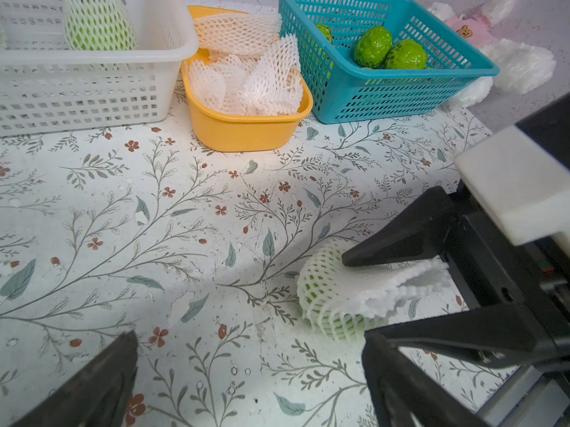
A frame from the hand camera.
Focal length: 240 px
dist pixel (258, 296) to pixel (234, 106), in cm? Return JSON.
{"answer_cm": 19.6}
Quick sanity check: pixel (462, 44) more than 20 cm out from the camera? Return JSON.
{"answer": true}
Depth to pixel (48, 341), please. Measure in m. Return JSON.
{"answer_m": 0.161}
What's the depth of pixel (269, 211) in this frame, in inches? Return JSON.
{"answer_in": 11.2}
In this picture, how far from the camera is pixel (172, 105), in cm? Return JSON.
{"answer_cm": 31.8}
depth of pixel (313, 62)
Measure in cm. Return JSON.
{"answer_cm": 36.3}
